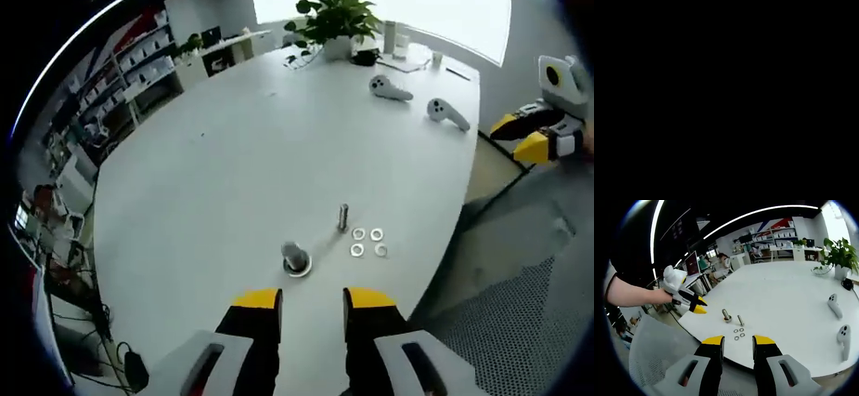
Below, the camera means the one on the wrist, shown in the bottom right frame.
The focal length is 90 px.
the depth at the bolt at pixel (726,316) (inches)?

~14.9in

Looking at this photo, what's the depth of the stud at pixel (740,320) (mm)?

~331mm

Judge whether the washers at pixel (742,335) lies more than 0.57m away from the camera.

no

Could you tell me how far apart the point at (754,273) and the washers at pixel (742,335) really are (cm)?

~67.5cm

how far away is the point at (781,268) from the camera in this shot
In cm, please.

~74.7cm

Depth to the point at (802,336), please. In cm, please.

~20.3cm

